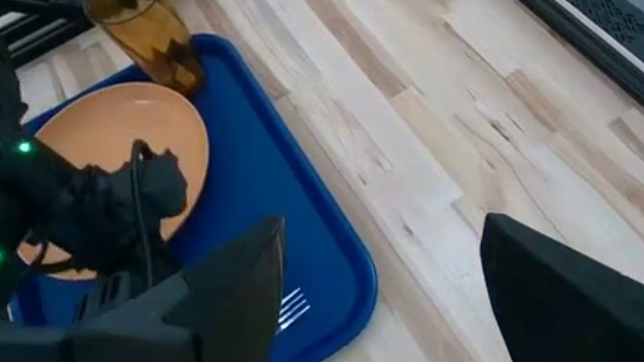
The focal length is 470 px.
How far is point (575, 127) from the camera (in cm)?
53.8
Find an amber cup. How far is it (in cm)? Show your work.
Location: (144, 22)
Opposite edges: (127, 53), (173, 6)
Size in the image = sqrt((173 - 127)^2 + (53 - 6)^2) = 66 px
Physical size: about 7.6 cm
Depth = focal length * physical size / size in the image = 470 * 7.6 / 66 = 54.1 cm
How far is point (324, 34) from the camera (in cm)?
65.3
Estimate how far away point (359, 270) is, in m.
0.49
